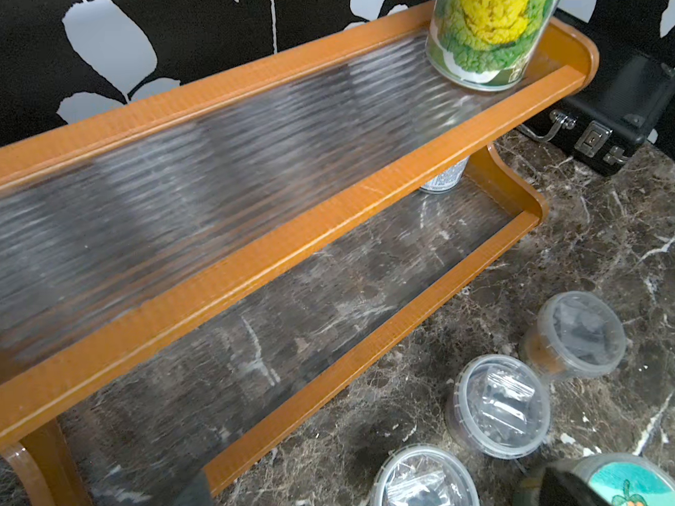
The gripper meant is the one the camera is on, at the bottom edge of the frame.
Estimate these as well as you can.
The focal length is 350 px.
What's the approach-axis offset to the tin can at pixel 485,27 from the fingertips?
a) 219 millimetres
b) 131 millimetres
a
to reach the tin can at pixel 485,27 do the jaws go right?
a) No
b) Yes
b
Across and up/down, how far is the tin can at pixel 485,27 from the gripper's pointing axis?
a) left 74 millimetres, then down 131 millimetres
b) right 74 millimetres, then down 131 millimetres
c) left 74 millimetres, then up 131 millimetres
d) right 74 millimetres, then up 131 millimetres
d
